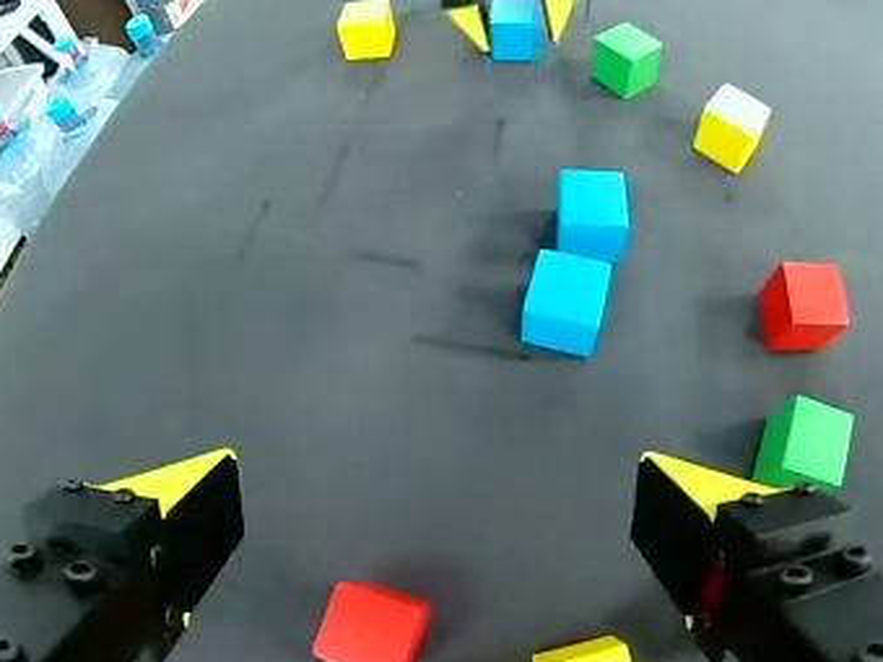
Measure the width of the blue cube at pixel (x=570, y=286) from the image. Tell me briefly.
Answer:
The estimated width of the blue cube at pixel (x=570, y=286) is 1.2 in.
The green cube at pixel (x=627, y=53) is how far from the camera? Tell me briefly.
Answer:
The green cube at pixel (x=627, y=53) is at a depth of 11.0 in.
